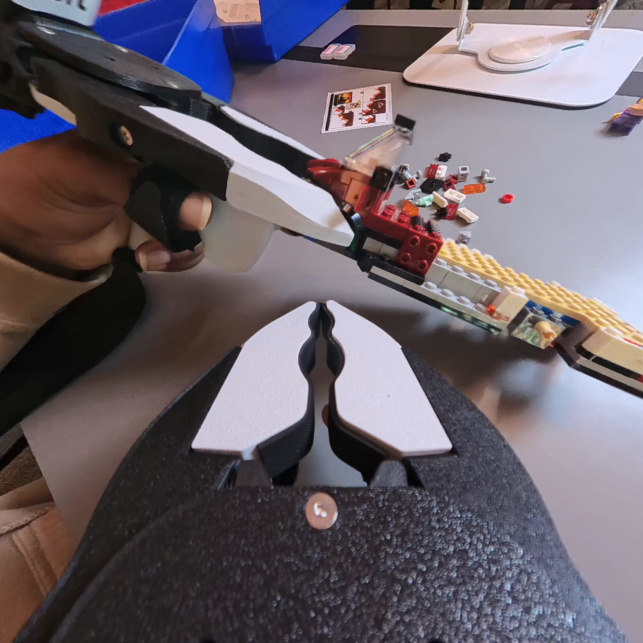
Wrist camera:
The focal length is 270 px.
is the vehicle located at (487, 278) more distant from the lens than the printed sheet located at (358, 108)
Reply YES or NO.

NO

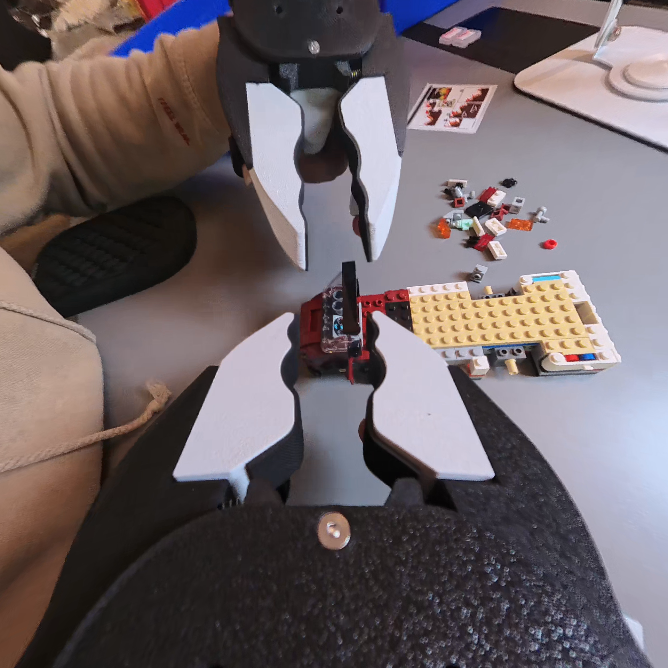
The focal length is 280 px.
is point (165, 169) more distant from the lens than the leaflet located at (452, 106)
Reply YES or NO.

NO

